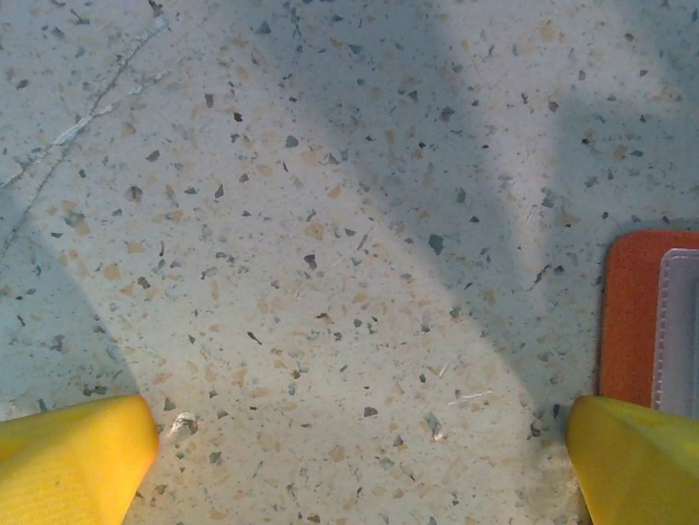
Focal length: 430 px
How far ahead of the fingertips is the card holder at pixel [631, 318], measured along the gripper's pointing direction?

1.2 centimetres

How much should the hand move in the plane perpendicular to the gripper's axis to point right at the card holder at pixel [631, 318]?
[A] 6.2 centimetres right, 1.8 centimetres up
[B] 6.2 centimetres left, 1.8 centimetres up

[A] 6.2 centimetres right, 1.8 centimetres up

